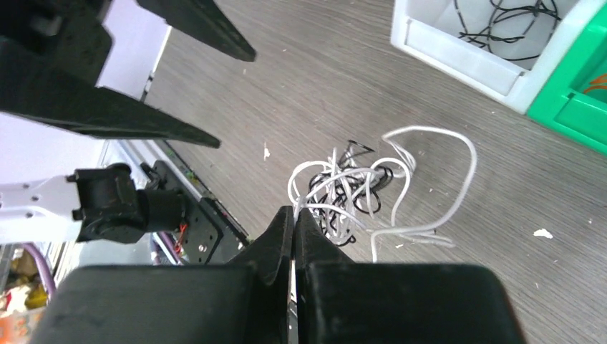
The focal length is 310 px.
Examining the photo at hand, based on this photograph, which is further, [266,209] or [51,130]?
[51,130]

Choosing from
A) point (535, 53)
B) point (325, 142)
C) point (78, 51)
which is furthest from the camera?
point (325, 142)

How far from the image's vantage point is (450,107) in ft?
0.86

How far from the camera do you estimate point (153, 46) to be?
61.0 cm

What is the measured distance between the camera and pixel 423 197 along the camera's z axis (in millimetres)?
272

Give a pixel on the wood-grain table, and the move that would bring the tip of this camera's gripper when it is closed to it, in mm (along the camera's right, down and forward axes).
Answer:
(358,93), offset (63, -102, 167)

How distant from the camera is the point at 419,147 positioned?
277mm

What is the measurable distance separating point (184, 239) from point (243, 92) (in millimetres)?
230

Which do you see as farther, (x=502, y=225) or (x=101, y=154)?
(x=101, y=154)

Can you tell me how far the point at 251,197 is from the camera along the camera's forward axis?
0.40 meters

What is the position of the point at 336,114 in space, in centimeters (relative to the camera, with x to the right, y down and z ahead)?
(3.9, -6.6, 33.1)

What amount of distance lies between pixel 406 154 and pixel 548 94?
4.47 inches

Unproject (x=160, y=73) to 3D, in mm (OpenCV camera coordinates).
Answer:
(-248, -182, 548)

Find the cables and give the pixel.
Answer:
(342, 188)

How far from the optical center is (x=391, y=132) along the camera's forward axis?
11.55 inches

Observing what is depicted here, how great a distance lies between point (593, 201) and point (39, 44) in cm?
32.8

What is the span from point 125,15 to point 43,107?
566mm

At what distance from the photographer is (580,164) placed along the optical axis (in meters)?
0.21

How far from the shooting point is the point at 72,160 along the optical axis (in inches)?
24.85
